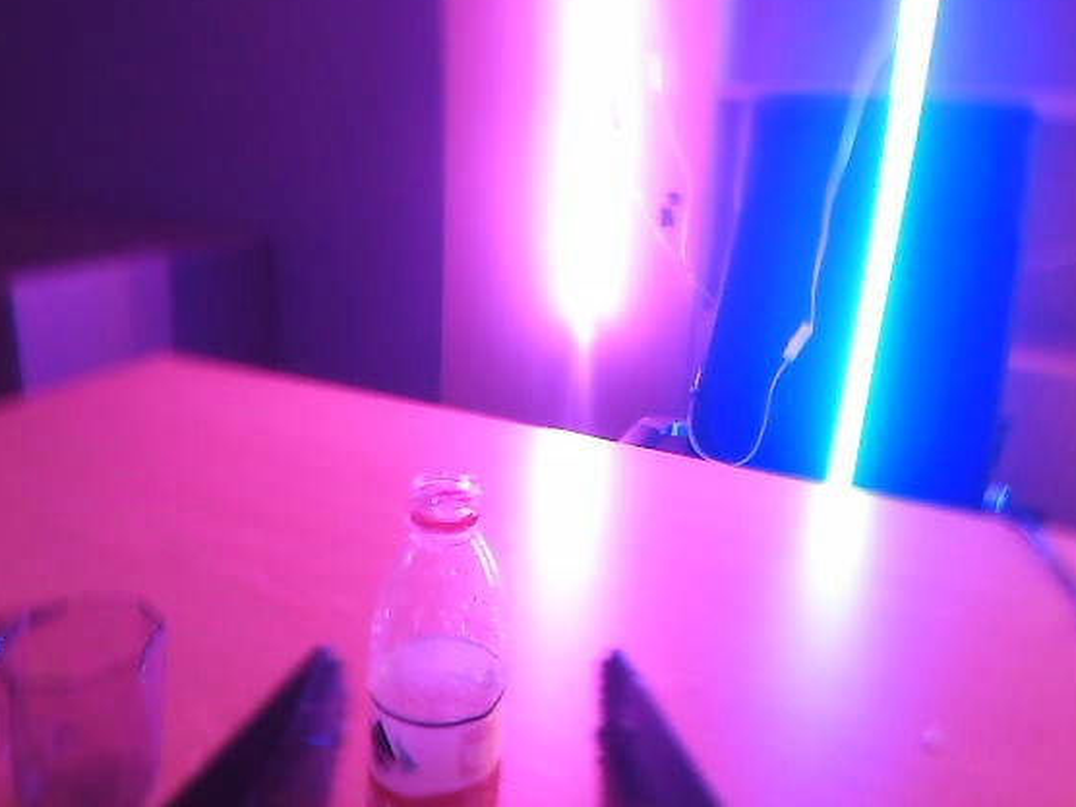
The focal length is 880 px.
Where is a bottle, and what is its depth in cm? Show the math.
Location: (438, 631)
Edges: (372, 640), (504, 640)
Apparent size = 504 − 372 = 132 px
True size ≈ 5.9 cm
Depth = focal length × true size ÷ apparent size = 880 × 5.9 ÷ 132 = 39.3 cm
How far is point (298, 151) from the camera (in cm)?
200.1
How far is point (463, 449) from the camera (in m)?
0.985
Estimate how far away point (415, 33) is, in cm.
180.3
